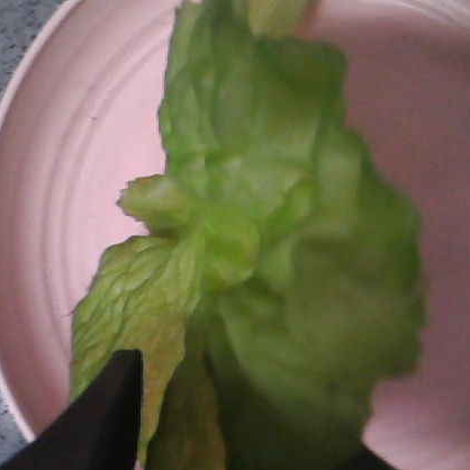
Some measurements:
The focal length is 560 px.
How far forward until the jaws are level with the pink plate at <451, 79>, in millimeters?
65 millimeters.
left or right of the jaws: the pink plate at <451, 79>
Right.
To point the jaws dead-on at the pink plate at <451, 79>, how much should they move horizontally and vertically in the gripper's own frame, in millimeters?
Right by 74 millimeters, then up by 60 millimeters.
